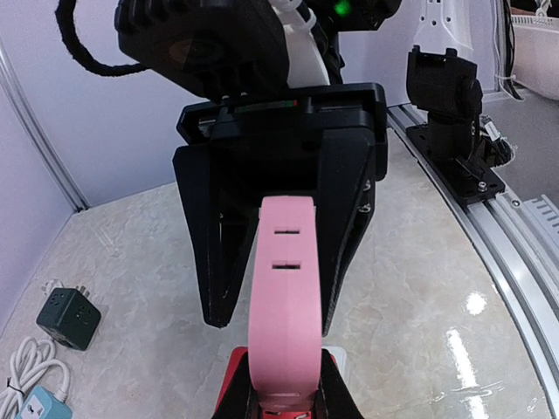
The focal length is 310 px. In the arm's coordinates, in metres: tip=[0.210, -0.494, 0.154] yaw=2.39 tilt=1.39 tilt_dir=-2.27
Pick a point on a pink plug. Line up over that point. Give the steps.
Pink plug: at (281, 305)
Going straight down, the gripper lands at: (284, 362)
Gap right in the image ~ 0.010 m
Gap up in the image ~ -0.004 m
Image right, in the arm's axes = (cos(yaw), sin(yaw)) = (cos(2.39), sin(2.39)) = (-0.731, 0.683)
Image up, in the arm's axes = (-sin(yaw), cos(yaw)) = (-0.683, -0.731)
Move = gap right * image right + gap up * image up = 0.010 * (-0.731, 0.683) + (-0.004) * (-0.683, -0.731) = (-0.005, 0.010) m
Target = tip + move = (0.210, -0.494) + (-0.005, 0.010) = (0.205, -0.484) m
Distance to move = sqrt((-0.005)**2 + 0.010**2) = 0.011 m
Lined up to begin with (within 0.02 m)? 0.011 < 0.02, so yes
